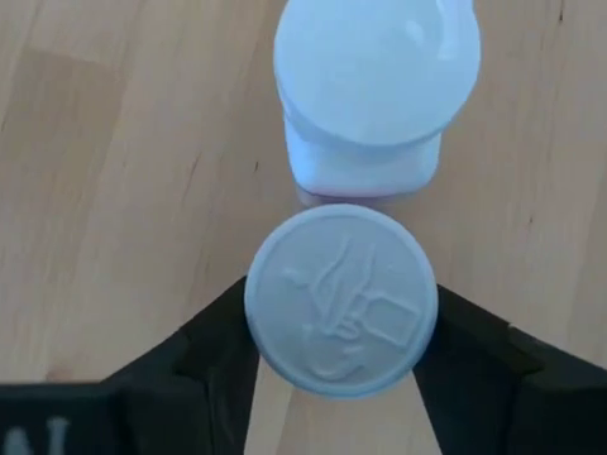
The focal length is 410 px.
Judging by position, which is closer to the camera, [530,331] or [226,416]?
[226,416]

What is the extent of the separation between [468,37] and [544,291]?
0.11 meters

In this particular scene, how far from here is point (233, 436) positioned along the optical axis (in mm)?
74

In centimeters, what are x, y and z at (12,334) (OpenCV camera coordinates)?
(-11.1, 4.1, 15.2)

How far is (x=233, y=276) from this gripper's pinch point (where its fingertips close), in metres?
0.05

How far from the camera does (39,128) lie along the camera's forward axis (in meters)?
0.16

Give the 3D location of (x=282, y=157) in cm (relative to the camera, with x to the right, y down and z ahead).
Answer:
(-0.8, -2.6, 15.5)

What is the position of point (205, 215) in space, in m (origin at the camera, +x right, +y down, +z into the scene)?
(-0.037, -0.005, 0.154)

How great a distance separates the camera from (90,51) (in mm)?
160

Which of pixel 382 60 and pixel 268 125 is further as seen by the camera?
pixel 268 125

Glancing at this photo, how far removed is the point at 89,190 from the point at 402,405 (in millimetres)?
141

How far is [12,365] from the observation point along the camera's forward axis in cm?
15.1

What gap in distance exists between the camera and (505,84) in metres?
0.15

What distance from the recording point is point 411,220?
152mm

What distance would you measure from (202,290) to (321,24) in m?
0.11

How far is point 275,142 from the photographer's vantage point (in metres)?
0.15

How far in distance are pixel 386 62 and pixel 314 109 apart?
16 mm

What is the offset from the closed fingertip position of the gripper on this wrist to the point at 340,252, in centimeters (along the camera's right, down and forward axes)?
(-0.1, -1.4, -3.4)

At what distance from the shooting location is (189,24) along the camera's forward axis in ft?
0.53

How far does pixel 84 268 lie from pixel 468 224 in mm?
145

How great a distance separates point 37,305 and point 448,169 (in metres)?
0.16

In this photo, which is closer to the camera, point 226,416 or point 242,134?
point 226,416

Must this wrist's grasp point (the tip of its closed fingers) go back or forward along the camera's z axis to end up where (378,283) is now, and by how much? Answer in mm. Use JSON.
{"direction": "back", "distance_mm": 35}

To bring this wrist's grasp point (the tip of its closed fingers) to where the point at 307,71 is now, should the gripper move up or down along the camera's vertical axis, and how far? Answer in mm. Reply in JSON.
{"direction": "up", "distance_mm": 46}

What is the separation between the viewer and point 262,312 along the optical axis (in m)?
0.07
